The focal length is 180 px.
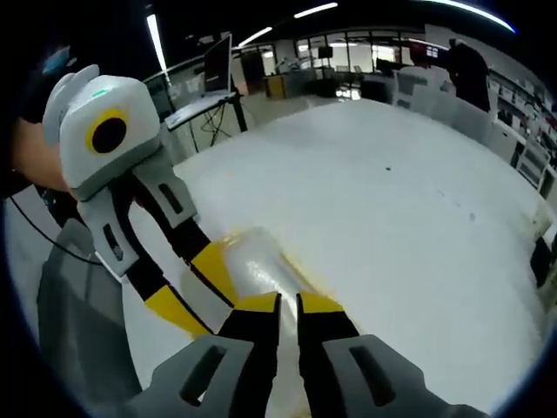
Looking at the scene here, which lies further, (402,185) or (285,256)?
(402,185)

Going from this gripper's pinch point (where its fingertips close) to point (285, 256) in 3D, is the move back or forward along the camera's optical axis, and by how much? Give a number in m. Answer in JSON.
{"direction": "forward", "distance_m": 0.113}

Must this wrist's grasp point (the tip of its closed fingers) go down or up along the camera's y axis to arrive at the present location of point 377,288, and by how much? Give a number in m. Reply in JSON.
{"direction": "down", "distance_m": 0.035}

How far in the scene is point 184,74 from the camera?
3609 mm

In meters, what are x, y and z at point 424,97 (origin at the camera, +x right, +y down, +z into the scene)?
(0.668, -0.555, 0.569)

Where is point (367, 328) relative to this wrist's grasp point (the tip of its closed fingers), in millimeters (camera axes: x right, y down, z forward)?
(77, 71, 28)

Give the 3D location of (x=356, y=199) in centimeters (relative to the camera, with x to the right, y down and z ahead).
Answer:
(11.8, -2.0, 29.3)

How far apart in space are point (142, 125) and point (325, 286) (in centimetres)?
22.9

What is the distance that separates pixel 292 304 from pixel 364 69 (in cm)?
555.0

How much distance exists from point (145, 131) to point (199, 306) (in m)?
0.214

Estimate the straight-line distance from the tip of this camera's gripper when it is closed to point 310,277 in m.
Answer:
0.092

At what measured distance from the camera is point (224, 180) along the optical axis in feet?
1.315

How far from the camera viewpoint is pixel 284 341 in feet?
0.534

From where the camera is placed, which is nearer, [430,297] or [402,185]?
[430,297]

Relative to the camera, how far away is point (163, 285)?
0.296ft

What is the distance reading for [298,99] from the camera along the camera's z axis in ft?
13.118

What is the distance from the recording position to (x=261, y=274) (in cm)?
22.7

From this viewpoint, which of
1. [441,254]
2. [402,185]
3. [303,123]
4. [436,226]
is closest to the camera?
[441,254]

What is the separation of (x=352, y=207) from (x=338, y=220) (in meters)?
0.037

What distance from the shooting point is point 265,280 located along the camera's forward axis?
220 millimetres

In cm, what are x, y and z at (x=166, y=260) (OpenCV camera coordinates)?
(-20.6, 8.5, 26.3)

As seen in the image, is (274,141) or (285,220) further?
(274,141)

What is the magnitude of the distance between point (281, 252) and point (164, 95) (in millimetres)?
5781

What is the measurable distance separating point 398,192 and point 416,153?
197 millimetres

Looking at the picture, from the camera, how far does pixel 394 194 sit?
287mm

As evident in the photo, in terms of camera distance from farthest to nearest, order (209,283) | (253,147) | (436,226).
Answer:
(253,147) > (436,226) > (209,283)

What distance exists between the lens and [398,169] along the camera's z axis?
0.335m
